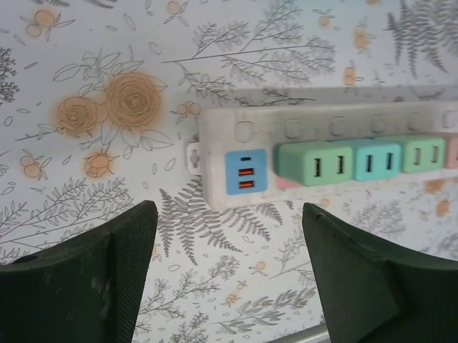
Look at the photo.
Right or left — which way should the gripper go to back away from the teal plug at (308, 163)?
Answer:
left
Is it at most 6 centimeters in a straight line from the gripper's fingertips to the white power strip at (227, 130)? (yes/no)
Answer:
no
